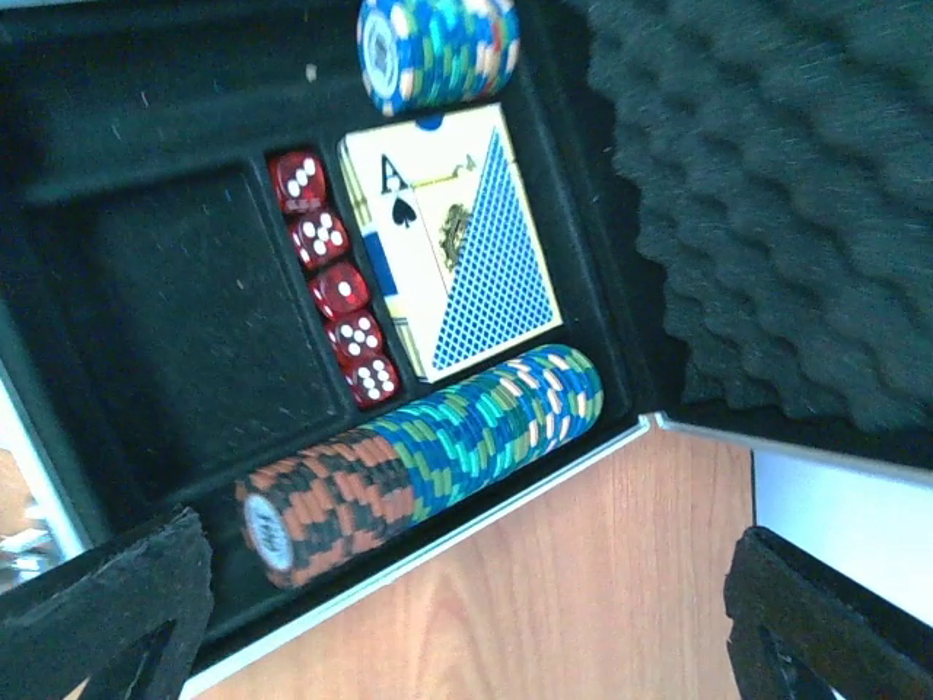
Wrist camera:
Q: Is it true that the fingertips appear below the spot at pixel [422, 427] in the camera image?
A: Yes.
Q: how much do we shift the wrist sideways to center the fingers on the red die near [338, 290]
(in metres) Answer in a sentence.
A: The arm's lateral step to align the jaws with the red die near [338, 290] is 0.049 metres left.
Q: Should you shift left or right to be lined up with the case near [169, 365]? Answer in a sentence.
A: From the hand's current position, the case near [169, 365] is to the left.
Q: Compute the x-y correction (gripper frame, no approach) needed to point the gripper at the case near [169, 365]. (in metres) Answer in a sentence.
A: The alignment correction needed for the case near [169, 365] in the tool frame is 0.104 metres left and 0.022 metres down.
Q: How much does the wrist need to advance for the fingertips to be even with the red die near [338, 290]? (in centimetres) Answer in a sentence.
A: In the pointing direction, the distance still to close between the jaws and the red die near [338, 290] is 12.3 centimetres.
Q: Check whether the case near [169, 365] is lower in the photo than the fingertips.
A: No.
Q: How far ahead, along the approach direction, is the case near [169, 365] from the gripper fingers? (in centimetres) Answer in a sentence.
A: Depth-wise, along the approach, the case near [169, 365] lies in front of the fingers by 9.8 centimetres.
